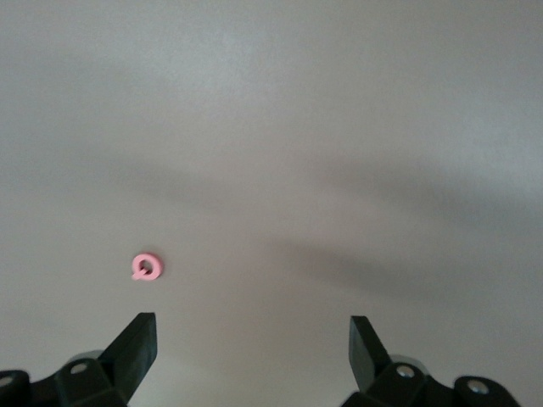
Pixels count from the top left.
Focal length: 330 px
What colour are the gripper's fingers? The gripper's fingers are black.
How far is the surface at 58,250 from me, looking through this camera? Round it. 38 cm
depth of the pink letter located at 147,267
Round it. 37 cm
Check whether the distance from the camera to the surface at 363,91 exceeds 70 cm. no
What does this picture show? It shows a small pink letter, which looks like a Q, lying on a plain greyish surface with two black gripper fingers at the bottom edge.
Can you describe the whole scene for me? A plain, pale grey surface with soft shadows fills almost the entire view. A single small pink letter-shaped piece rests on it, left of centre. Two dark gripper fingers with visible metal screws reach in from the bottom corners.
